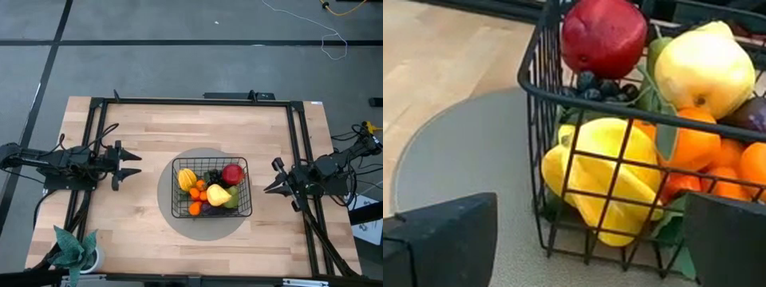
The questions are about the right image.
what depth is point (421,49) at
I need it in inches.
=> It's roughly 25.2 inches from the lens.
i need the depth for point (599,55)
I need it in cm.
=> Approximately 44.1 centimetres.
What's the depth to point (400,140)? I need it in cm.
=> Approximately 42.8 centimetres.
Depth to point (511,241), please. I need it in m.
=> Somewhere near 0.332 metres.
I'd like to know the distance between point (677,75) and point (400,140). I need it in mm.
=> Best guess: 260 millimetres.
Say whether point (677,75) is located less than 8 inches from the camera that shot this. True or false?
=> False.
